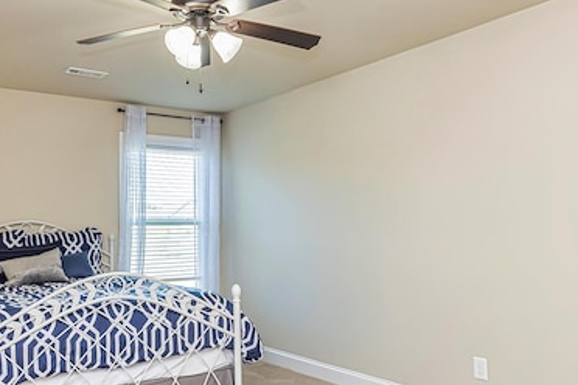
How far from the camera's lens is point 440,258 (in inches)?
151

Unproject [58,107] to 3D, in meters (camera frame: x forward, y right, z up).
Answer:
(4.91, -2.09, 0.77)

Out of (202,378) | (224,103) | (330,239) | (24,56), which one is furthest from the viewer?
(224,103)

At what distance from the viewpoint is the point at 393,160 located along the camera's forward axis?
4166 mm

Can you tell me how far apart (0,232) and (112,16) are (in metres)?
2.27

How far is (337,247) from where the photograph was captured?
4.54 meters

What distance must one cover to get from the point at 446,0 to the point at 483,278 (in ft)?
5.43

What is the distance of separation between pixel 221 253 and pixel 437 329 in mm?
2632

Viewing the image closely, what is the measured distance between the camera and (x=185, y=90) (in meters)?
4.89

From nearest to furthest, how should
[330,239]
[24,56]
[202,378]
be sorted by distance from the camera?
[202,378] < [24,56] < [330,239]

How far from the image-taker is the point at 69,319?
267cm

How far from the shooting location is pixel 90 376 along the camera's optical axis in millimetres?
2693

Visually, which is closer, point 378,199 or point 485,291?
point 485,291

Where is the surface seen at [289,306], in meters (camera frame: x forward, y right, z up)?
(4.96, 0.00, -1.04)

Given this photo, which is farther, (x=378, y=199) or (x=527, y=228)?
(x=378, y=199)

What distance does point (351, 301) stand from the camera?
4.39 m

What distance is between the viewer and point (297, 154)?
498 centimetres

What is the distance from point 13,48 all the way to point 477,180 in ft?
10.3

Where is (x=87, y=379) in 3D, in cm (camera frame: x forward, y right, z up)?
(268, -103, -96)

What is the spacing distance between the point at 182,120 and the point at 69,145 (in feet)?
3.93

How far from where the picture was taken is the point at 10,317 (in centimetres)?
249

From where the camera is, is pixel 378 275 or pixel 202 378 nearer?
pixel 202 378

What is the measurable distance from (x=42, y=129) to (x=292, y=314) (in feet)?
9.14
